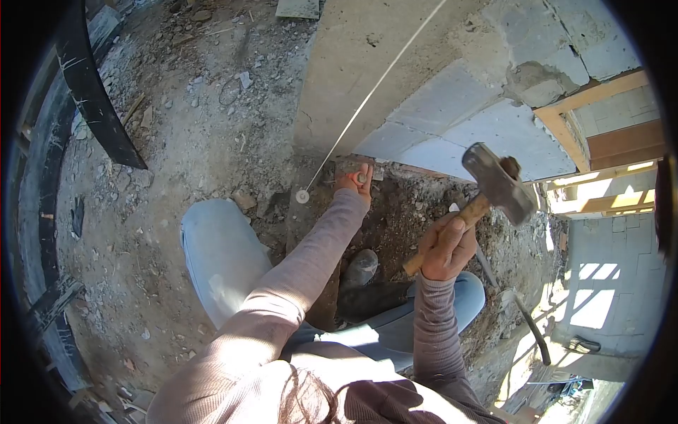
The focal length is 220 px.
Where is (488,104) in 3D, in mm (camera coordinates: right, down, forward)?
(217, -154, 239)

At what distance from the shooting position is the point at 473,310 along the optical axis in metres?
0.389

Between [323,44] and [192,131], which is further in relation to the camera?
[192,131]

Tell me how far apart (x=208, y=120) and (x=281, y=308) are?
2.253 ft

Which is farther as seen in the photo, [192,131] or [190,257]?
[192,131]

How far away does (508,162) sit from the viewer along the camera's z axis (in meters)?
0.180

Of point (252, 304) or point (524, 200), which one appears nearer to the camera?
point (524, 200)

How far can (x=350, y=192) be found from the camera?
1.518 ft

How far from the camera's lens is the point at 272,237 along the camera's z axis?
682 mm

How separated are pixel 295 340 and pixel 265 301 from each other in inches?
5.71

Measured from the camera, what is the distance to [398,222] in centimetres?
71.9

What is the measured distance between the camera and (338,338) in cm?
46.8

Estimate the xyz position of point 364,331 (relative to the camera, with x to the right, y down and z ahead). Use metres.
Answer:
(0.057, 0.302, 0.474)

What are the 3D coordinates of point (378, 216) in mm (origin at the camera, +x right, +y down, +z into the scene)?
(132, 25, 758)

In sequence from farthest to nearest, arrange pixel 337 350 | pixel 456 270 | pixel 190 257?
pixel 337 350, pixel 190 257, pixel 456 270

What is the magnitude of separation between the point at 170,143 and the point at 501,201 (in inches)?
36.97

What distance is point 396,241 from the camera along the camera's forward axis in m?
0.722

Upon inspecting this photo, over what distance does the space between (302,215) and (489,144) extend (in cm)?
48.8

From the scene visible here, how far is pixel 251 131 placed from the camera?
65.0 centimetres

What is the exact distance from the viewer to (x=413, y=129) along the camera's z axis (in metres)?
0.372

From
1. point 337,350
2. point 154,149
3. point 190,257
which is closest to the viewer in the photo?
point 190,257

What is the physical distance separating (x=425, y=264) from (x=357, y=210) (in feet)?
0.629

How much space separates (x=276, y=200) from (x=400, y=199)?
0.414 meters
